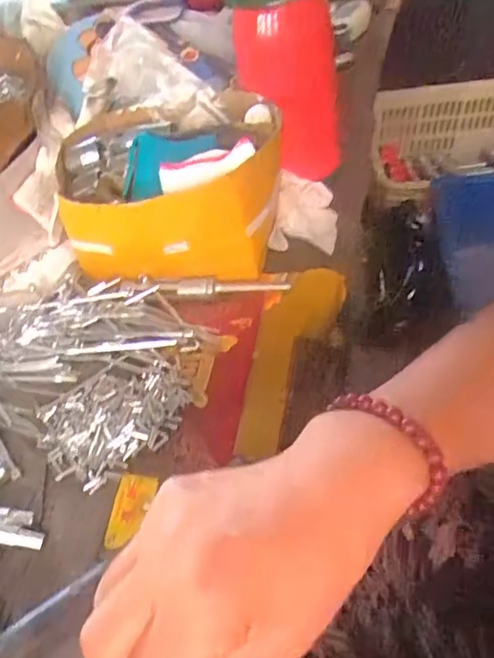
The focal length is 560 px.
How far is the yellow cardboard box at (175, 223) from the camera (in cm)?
45.4
